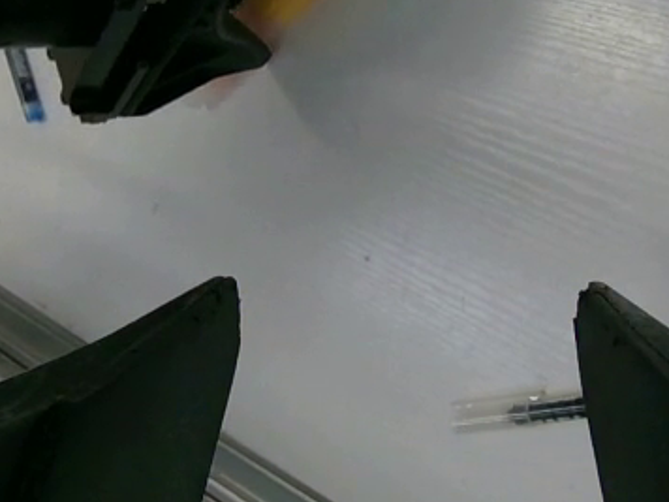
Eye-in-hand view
Operator: What distance is there between the point at (560, 68) and the point at (634, 93)? (in meters) Just the number.
Robot: 0.031
Operator: What's the depth of the point at (560, 68) in this frame? (in meters) Just the number.
Robot: 0.280
Operator: Tell me how far it is between the point at (38, 106) and the point at (369, 484). (in meters) Just the number.
Robot: 0.309
Operator: Measured from the camera, is the point at (38, 106) farther than the point at (634, 93)? Answer yes or no.
Robot: Yes.
Operator: Give me the range from the camera to the point at (487, 407). (in meters) Just the number.
Robot: 0.331
Operator: What depth would a depth sensor at the camera report for the point at (369, 484)? (in meters) Just the number.
Robot: 0.383
